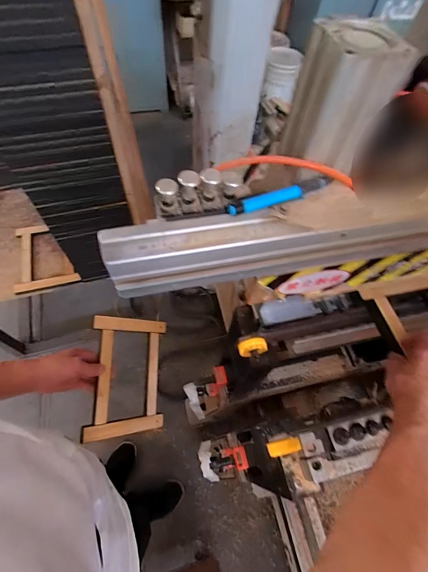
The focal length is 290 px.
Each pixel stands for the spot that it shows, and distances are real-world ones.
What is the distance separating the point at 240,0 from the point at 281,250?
0.604m

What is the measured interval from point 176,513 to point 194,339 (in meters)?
0.755

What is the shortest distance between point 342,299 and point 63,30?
0.594 m

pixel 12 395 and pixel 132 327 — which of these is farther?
pixel 132 327

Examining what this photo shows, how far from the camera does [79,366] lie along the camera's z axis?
0.556m

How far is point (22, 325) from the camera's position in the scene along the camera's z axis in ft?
5.015

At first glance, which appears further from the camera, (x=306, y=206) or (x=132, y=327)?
(x=132, y=327)

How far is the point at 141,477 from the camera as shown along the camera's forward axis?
1291 mm

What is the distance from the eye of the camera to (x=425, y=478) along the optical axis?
11.52 inches

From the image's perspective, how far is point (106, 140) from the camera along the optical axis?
543mm

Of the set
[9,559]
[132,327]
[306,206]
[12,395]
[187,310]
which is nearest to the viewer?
[9,559]

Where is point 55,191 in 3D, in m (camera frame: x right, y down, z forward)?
(-0.327, -0.195, 0.606)

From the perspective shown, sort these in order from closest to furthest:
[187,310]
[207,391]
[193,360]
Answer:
[207,391] → [193,360] → [187,310]

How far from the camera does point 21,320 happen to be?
153.2 cm

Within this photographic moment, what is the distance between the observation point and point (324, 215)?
0.301m

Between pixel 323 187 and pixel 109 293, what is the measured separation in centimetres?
150.1

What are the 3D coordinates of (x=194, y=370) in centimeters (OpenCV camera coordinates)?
(-10.0, 42.4, 147.0)

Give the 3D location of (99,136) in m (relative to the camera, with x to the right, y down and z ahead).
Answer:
(-0.208, -0.272, 0.535)

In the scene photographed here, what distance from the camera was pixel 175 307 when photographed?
1.689m

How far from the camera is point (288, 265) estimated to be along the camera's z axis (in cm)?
35.6

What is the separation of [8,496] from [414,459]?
38.1cm

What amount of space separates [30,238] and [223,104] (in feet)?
2.422

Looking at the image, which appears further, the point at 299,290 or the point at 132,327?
the point at 132,327
